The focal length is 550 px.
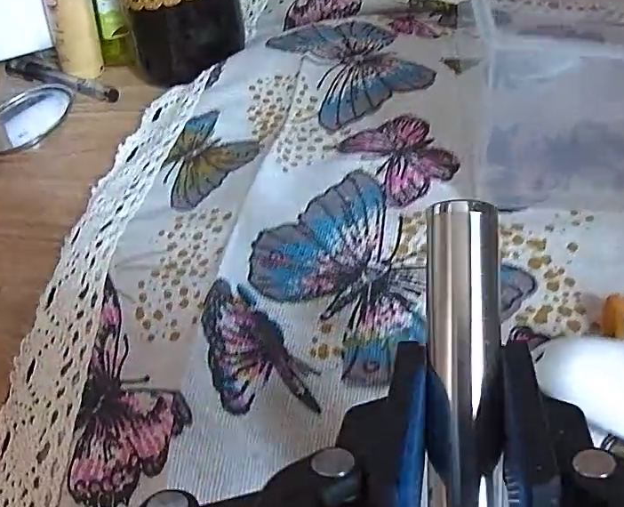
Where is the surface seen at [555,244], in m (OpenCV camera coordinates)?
(0.087, -0.003, 0.184)

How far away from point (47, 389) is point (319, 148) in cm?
14.9

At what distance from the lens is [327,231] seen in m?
0.200

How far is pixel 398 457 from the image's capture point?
0.254 feet

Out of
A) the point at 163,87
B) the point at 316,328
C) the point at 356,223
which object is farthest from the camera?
the point at 163,87

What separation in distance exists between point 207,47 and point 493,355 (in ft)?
0.838

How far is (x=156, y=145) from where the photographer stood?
254 millimetres

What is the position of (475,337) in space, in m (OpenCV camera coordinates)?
(0.031, 0.016, 0.101)

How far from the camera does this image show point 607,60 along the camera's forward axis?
14.2 cm

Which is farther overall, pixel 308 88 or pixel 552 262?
pixel 308 88

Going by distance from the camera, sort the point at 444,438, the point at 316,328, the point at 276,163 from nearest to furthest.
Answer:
the point at 444,438 → the point at 316,328 → the point at 276,163

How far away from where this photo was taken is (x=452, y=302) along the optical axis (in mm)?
104

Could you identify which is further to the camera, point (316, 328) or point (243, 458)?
point (316, 328)

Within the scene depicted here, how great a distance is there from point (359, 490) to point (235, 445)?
0.080 metres

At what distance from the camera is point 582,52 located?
0.143 metres

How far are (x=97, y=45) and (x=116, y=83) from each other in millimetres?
31

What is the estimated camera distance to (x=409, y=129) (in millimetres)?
234

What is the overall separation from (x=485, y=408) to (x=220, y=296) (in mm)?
102

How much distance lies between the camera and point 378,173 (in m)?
0.220

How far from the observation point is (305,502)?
69 mm

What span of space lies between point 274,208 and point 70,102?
7.41 inches

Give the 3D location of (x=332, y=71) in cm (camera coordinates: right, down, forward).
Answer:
(0.8, -9.3, 27.1)
